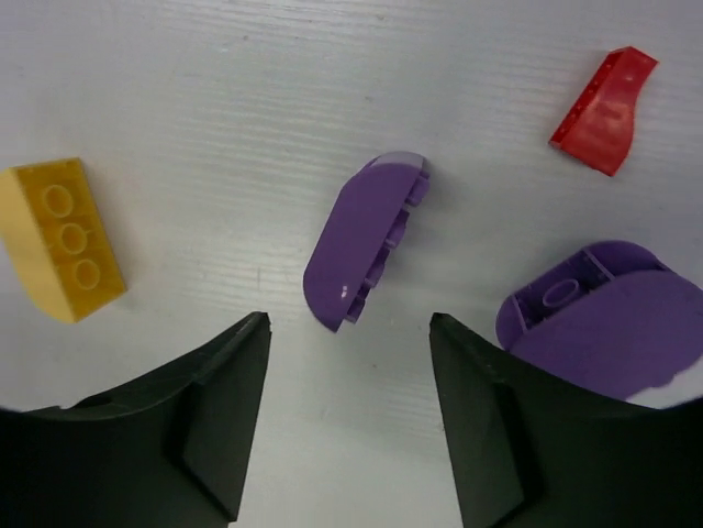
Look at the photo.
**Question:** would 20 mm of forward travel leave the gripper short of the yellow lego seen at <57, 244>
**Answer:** Yep.

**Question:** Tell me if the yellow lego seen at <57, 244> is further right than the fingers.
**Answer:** Nope.

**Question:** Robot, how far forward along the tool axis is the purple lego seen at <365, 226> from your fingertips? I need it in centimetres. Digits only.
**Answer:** 1.7

